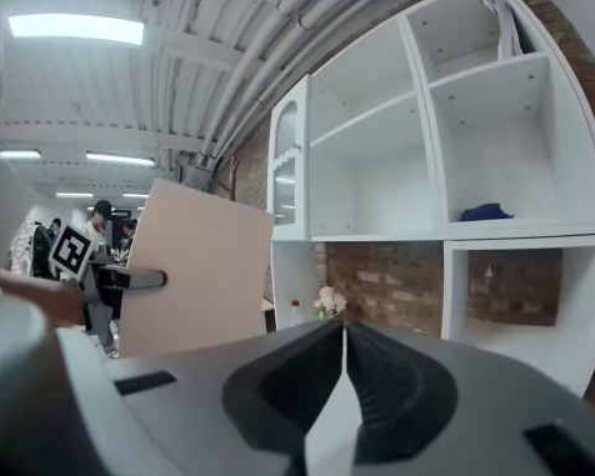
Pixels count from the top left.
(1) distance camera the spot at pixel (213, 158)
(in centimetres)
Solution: Maybe 273.7 cm.
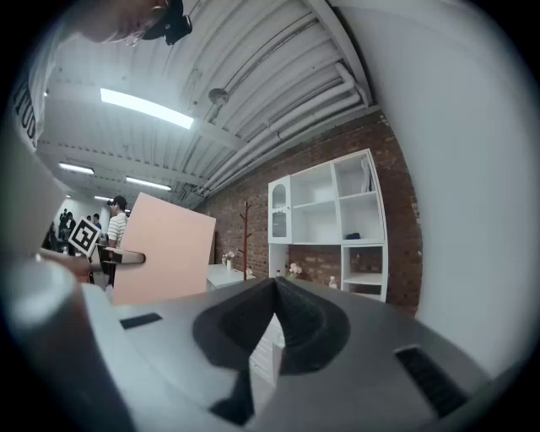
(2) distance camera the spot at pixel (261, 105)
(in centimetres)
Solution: Maybe 130.4 cm.
